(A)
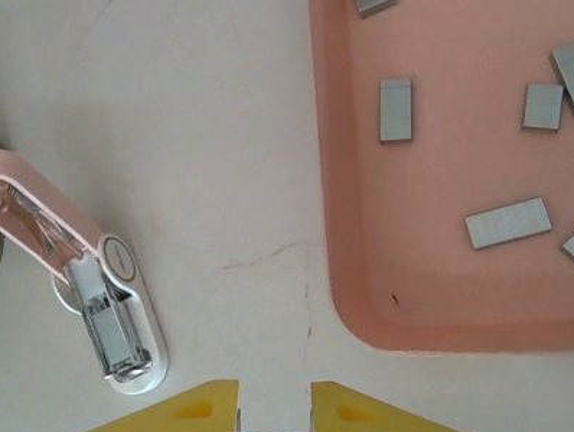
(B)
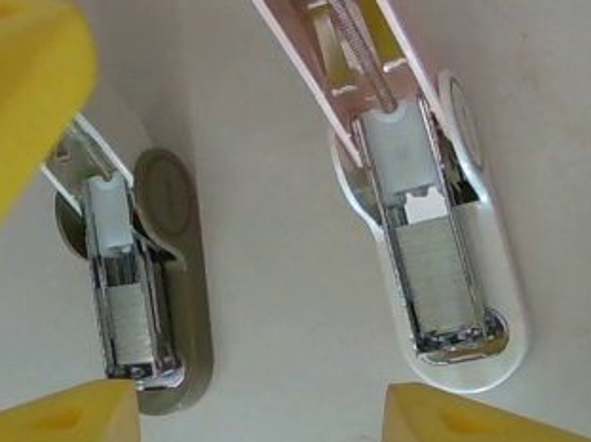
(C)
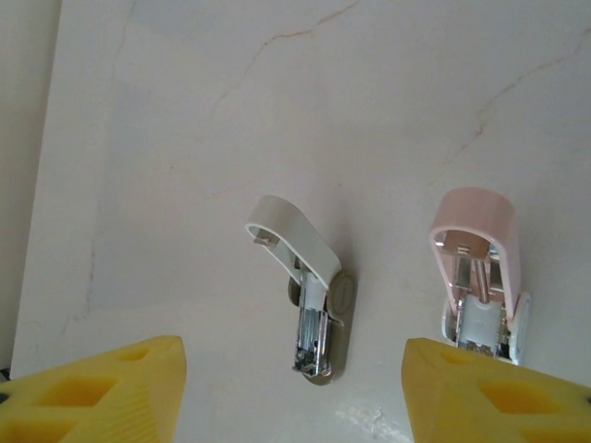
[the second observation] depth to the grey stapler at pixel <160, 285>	187 mm
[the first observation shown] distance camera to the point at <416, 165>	221 mm
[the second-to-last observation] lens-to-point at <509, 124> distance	167 mm
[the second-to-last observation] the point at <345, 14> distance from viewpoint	140 mm
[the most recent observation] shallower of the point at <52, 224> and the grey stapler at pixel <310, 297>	The grey stapler at pixel <310, 297>
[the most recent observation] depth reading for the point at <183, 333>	292 mm
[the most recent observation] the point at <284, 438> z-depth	227 mm
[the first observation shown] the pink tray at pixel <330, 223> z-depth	189 mm
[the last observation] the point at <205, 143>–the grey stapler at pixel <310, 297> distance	156 mm
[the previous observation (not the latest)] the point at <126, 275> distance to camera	185 mm
